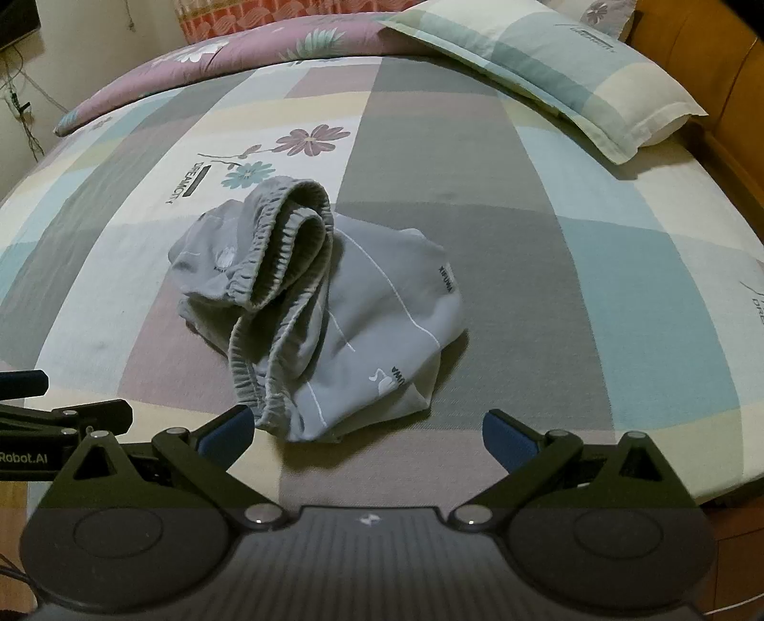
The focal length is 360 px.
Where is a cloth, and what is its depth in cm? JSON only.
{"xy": [333, 315], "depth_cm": 22.0}
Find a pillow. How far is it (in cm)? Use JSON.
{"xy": [621, 100], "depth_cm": 35.7}
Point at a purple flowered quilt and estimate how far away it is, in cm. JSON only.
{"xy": [298, 39], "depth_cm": 69.8}
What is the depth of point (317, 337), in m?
0.214
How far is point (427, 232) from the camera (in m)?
0.332
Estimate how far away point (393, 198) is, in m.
0.365
